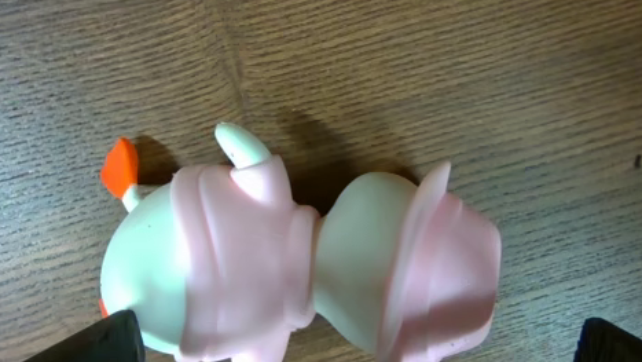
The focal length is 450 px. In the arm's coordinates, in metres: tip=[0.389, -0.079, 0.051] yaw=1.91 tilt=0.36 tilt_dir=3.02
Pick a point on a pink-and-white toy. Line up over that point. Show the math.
Pink-and-white toy: at (228, 262)
Spot straight below the gripper: (356, 307)
Offset right in the image ≈ -0.031 m
Offset up in the image ≈ 0.011 m
Image right, in the arm's axes = (cos(yaw), sin(yaw)) = (cos(1.91), sin(1.91)) = (-0.333, 0.943)
Image up, in the arm's axes = (-sin(yaw), cos(yaw)) = (-0.943, -0.333)
Move = offset right * image right + offset up * image up = -0.031 * (-0.333, 0.943) + 0.011 * (-0.943, -0.333) = (0.000, -0.033) m
New position = tip + move = (0.389, -0.079) + (0.000, -0.033) = (0.389, -0.112) m
Length of the move = sqrt(0.000^2 + (-0.033)^2) = 0.033 m
Already lined up (within 0.02 m)? 0.033 >= 0.02, so no
